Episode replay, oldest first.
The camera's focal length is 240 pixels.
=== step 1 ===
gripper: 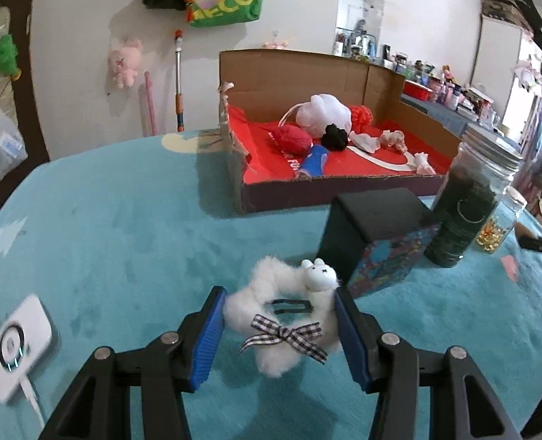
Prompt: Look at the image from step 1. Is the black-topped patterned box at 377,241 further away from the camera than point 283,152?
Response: No

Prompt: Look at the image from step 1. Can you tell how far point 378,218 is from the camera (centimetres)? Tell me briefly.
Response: About 12.9 cm.

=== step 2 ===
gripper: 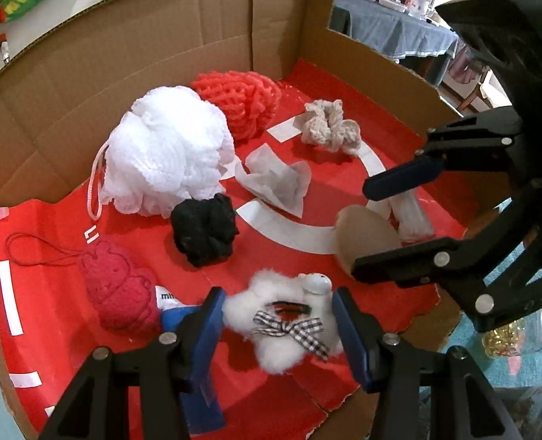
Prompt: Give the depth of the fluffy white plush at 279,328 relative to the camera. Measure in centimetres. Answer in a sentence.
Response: That's 10.3 cm.

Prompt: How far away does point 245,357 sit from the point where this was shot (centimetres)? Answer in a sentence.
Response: I'd say 12.2 cm.

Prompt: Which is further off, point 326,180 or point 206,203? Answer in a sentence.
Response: Point 326,180 is deeper.

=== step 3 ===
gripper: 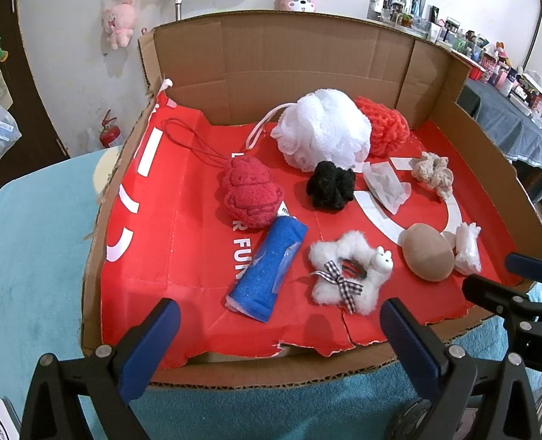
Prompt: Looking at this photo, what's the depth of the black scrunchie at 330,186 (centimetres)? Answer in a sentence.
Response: I'd estimate 18.2 cm.

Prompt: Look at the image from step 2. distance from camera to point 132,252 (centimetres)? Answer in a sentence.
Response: It's roughly 14.8 cm from the lens.

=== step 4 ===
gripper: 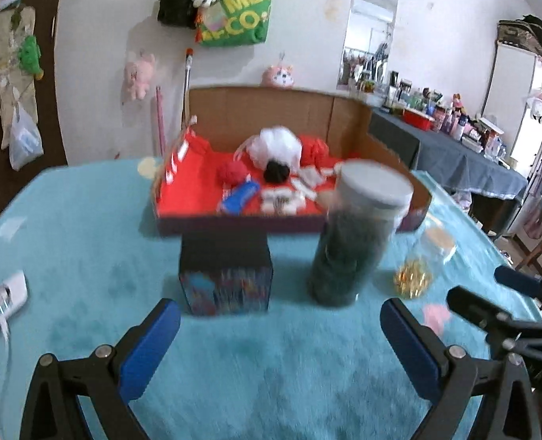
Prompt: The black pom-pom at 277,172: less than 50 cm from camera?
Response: Yes

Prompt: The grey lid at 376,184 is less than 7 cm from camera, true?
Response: No

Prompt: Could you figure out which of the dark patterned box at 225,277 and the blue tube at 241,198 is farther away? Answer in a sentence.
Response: It's the blue tube.

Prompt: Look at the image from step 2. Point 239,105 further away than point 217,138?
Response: Yes

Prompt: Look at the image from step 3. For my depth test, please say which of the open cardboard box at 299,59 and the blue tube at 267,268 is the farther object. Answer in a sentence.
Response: The open cardboard box lies farther out.

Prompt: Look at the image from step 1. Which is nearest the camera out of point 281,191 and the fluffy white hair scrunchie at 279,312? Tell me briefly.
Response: The fluffy white hair scrunchie at 279,312, I think.

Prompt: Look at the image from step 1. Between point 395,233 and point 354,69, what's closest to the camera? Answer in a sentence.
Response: That's point 395,233.

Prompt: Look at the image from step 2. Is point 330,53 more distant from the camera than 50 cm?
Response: No

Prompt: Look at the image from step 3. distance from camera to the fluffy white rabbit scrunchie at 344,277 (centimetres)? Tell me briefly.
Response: 16.0 cm from the camera.

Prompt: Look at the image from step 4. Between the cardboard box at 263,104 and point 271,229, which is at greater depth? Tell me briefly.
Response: The cardboard box at 263,104.

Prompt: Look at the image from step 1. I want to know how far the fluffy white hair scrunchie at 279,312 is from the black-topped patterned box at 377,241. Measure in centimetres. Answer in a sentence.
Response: My estimate is 6.2 cm.

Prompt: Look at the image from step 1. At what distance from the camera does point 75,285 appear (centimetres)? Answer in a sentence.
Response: Its depth is about 14.9 cm.

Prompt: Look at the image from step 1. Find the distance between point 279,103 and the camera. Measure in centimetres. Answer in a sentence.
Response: The camera is 40.8 cm from point 279,103.

